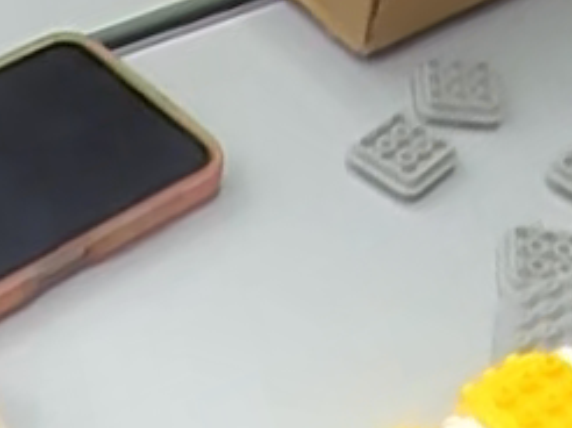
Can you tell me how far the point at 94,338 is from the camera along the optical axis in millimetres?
371

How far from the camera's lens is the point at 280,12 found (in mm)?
475

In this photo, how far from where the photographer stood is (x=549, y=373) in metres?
0.335

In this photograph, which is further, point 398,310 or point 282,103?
point 282,103

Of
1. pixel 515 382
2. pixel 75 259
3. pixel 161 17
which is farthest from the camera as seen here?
pixel 161 17

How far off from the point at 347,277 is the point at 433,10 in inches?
4.56

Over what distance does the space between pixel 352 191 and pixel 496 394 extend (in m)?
0.108

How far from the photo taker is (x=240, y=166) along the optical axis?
419 millimetres

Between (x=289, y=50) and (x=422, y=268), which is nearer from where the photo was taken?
(x=422, y=268)

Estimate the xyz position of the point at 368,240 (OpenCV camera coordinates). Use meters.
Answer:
(0.024, 0.008, 0.408)

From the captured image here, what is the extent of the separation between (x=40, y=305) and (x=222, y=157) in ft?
0.246

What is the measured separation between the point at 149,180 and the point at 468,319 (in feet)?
0.329

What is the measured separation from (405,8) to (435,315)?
116 mm

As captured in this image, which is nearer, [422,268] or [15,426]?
[15,426]

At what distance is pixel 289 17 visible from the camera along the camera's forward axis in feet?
1.559

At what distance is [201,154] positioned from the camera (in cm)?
40.9

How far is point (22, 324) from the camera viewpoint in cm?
37.1

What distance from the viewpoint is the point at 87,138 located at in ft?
1.333

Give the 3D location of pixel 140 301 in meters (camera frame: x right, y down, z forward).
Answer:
(-0.041, 0.025, 0.383)

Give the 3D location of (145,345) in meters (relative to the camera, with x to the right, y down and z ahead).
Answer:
(-0.039, 0.036, 0.373)

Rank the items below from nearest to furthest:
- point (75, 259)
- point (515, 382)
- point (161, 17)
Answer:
1. point (515, 382)
2. point (75, 259)
3. point (161, 17)

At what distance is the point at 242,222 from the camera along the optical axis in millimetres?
408
